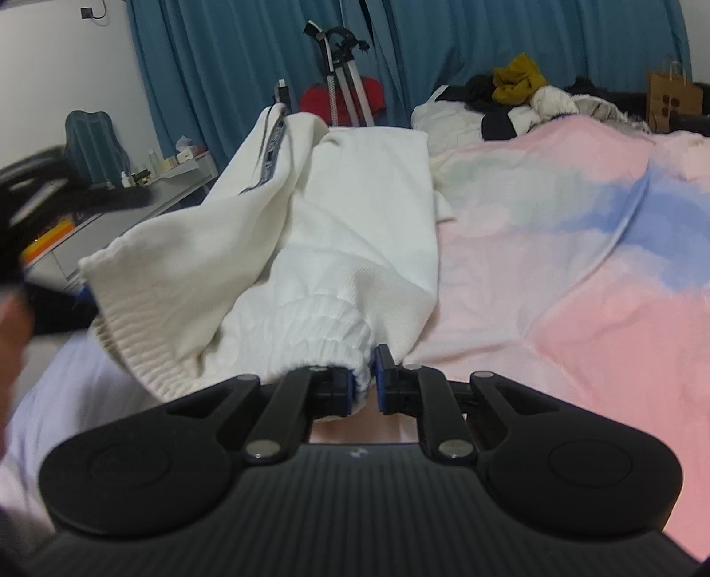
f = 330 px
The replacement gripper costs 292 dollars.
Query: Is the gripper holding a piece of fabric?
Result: Yes, the gripper is holding a piece of fabric.
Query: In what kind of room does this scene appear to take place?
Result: A bedroom
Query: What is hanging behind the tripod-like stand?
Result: Blue curtains
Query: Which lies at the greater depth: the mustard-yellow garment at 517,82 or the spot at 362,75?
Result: the spot at 362,75
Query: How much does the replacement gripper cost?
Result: The replacement gripper costs 292 dollars.
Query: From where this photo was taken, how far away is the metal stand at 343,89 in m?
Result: 1.16 m
